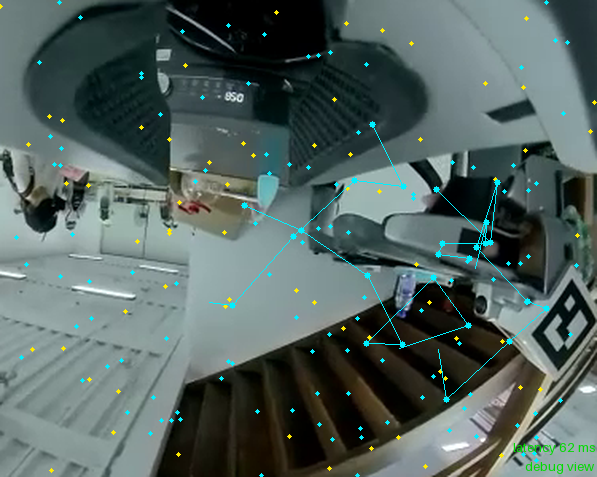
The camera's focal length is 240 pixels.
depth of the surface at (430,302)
2.18 m.

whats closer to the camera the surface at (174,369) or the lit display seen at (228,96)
The lit display seen at (228,96).

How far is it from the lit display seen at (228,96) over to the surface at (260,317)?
1.79 m.

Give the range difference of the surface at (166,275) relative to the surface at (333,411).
3.38 m.

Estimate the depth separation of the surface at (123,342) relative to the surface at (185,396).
0.56 m.

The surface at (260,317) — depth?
2.00 m.

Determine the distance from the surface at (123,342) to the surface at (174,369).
1.11 m.

